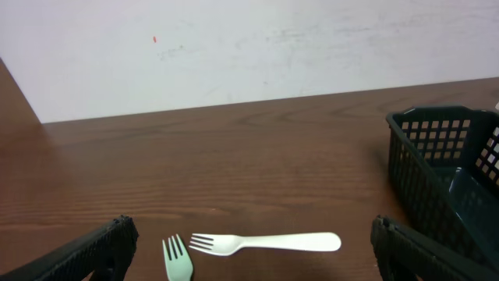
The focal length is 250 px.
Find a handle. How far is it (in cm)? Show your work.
Location: (320, 241)
Endpoints: (242, 241), (340, 241)
Span in pixels = 340 - 242 = 98 px
True span ≈ 10.5 cm
Depth = focal length · true span / span in pixels = 250 · 10.5 / 98 = 26.8 cm
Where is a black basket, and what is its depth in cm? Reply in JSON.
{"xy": [444, 139], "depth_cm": 32.9}
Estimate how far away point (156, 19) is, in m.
0.50
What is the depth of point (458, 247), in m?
0.20
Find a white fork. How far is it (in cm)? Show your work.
Location: (219, 245)
Endpoints: (192, 244), (340, 243)
Span in pixels = √((340 - 192)² + (244 - 243)²) = 148 px
True span ≈ 16.1 cm
Depth = focal length · true span / span in pixels = 250 · 16.1 / 148 = 27.2 cm
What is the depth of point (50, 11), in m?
0.49
